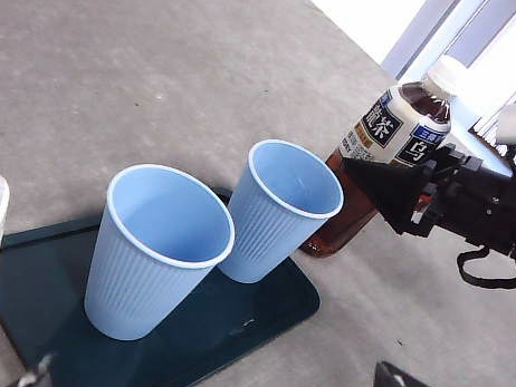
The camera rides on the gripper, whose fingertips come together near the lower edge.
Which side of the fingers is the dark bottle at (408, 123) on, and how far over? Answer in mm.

Right 160 millimetres

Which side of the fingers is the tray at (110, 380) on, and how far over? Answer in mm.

Left 72 millimetres

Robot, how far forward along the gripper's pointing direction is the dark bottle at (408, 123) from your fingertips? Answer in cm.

Approximately 32.9 centimetres

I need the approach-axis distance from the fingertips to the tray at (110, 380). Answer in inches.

Approximately 7.5 inches

